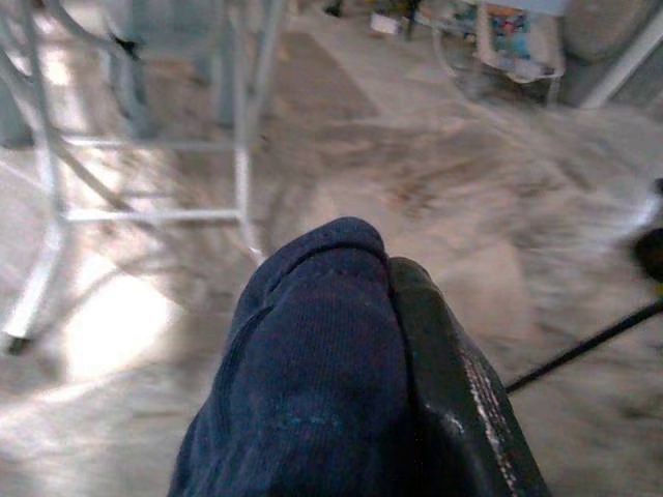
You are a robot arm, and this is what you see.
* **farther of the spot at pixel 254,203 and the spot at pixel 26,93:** The spot at pixel 254,203.
